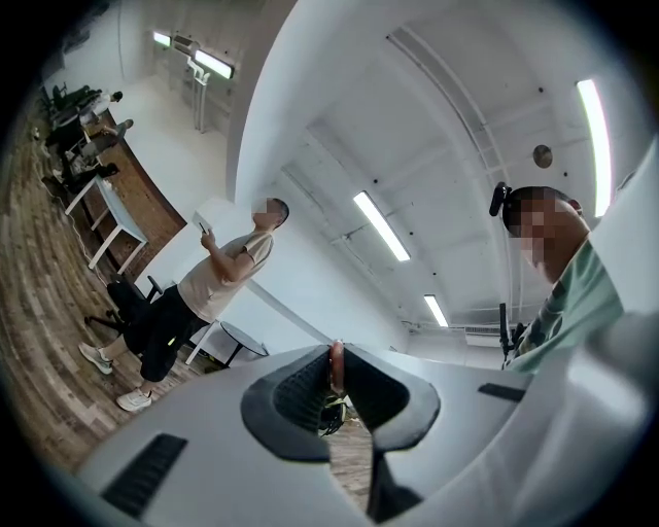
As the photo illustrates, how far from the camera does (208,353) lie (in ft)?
6.250

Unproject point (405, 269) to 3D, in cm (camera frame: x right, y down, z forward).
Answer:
(157.7, 3.6, 320.1)

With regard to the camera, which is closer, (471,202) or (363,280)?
(471,202)

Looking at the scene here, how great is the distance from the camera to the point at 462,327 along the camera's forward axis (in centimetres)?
325.6

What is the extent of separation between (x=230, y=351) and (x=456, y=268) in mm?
4329

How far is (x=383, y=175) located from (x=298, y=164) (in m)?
1.546

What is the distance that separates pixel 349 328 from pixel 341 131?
12.283 ft

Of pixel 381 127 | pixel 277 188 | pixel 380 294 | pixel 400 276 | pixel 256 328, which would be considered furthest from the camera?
pixel 380 294

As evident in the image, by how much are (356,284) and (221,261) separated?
313.5 cm

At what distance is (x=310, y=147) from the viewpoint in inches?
84.75

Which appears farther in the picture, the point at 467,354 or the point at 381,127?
the point at 467,354

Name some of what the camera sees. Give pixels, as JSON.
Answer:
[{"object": "thin pink-orange shrimp", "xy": [336, 361]}]

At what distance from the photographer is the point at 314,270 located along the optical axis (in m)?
3.117

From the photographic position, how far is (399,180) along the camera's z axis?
2044mm

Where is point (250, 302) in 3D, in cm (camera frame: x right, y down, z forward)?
(-139.2, 59.1, 244.6)

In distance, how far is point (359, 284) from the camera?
3706 mm

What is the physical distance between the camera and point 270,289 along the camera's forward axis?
2622 mm

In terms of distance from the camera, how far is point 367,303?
376.8 centimetres
